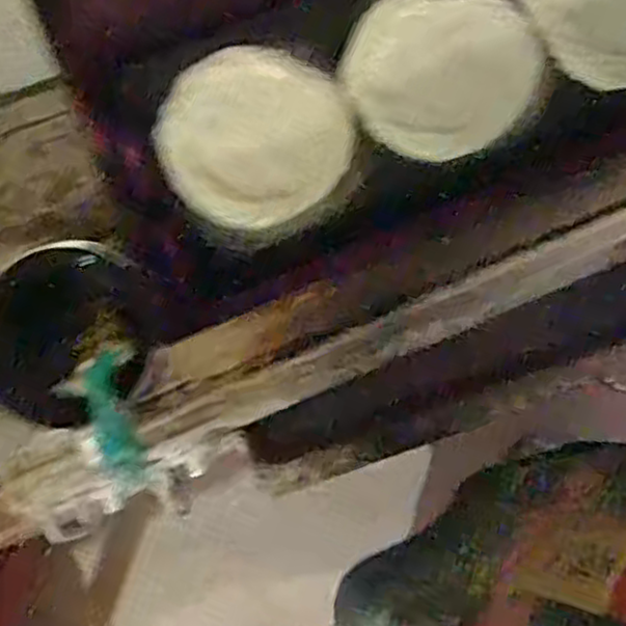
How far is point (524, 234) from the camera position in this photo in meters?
0.67

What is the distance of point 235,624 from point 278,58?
1024 millimetres

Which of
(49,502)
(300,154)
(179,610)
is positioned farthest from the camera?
(179,610)

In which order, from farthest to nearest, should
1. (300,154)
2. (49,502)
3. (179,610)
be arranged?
(179,610)
(49,502)
(300,154)

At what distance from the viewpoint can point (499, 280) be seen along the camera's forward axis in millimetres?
693

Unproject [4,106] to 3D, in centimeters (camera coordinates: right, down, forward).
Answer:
(-29.4, -19.7, 69.5)

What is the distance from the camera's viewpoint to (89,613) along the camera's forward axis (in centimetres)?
122.6

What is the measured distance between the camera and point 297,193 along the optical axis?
55.0cm

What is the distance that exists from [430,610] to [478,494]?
0.10 meters

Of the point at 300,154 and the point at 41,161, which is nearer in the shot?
the point at 300,154

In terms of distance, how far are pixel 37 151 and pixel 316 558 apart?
89.8 cm

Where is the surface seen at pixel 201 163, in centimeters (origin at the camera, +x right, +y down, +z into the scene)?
(-8.1, -10.9, 54.1)

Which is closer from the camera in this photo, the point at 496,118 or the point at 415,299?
the point at 496,118

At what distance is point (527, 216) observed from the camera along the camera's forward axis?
2.177 feet

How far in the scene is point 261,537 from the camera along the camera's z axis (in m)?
1.33

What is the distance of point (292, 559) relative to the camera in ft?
4.35

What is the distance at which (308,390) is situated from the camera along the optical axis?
71.7 cm

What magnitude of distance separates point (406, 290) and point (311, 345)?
0.10m

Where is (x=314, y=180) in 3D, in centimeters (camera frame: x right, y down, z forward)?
(0.1, -9.8, 55.0)

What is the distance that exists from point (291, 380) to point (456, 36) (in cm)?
32.6

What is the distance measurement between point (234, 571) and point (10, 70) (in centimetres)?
90.7

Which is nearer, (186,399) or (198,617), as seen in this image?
(186,399)

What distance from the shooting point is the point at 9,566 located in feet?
3.85
